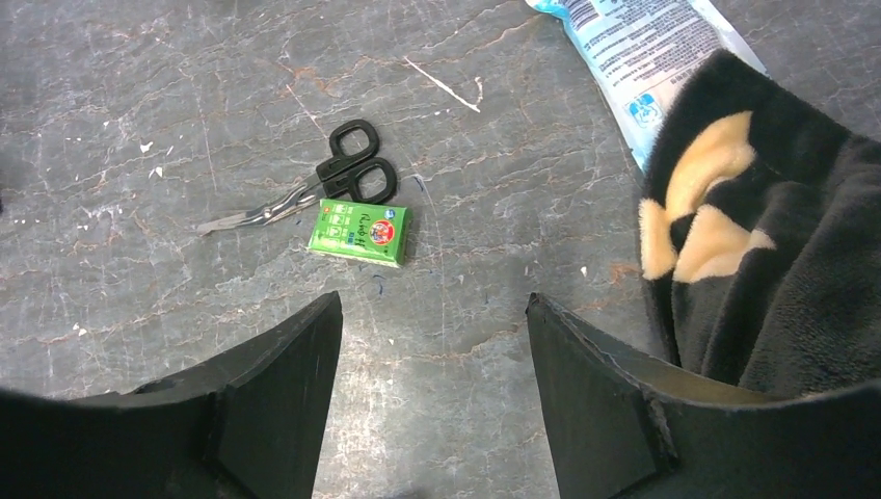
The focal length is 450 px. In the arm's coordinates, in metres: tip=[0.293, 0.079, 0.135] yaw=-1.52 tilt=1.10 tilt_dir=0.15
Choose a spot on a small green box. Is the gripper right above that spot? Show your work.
Small green box: at (358, 233)
Where the gripper would land: (476, 320)
Gap right in the picture ~ -0.067 m
Gap up in the picture ~ 0.052 m
Picture right, in the arm's axes = (cos(yaw), sin(yaw)) = (cos(-1.52), sin(-1.52)) = (0.051, -0.999)
Picture up, in the arm's axes = (-sin(yaw), cos(yaw)) = (0.999, 0.051)
Move = gap right * picture right + gap up * picture up = -0.067 * (0.051, -0.999) + 0.052 * (0.999, 0.051) = (0.049, 0.070) m
Goal = tip + move = (0.293, 0.079) + (0.049, 0.070) = (0.342, 0.149) m
Length of the move = sqrt(0.049**2 + 0.070**2) = 0.085 m
Lined up (within 0.02 m)? 0.085 >= 0.02, so no
